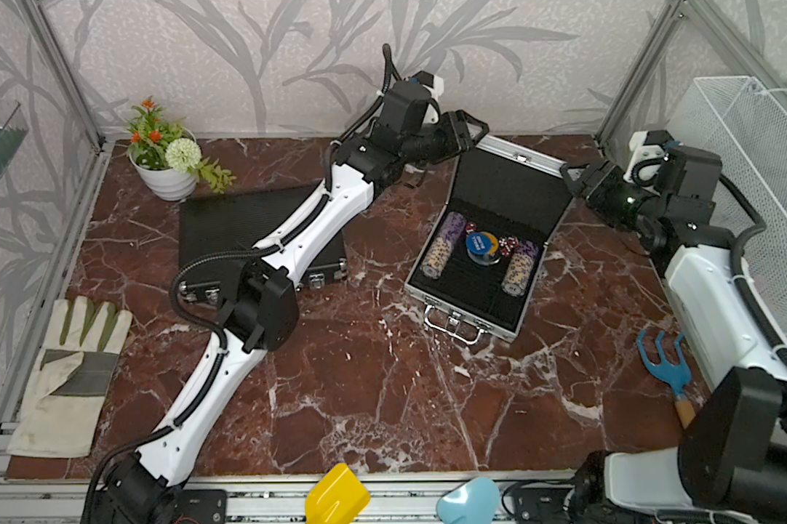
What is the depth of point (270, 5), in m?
1.022
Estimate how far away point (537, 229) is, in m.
0.996
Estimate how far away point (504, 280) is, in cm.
96.5
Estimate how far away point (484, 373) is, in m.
0.890
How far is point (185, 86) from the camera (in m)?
1.163
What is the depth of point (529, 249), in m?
0.990
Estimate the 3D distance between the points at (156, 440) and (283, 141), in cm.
71.3
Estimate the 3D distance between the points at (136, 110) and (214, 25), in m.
0.224
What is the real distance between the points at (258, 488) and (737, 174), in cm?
79.8
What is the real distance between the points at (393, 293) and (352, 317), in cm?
8.8
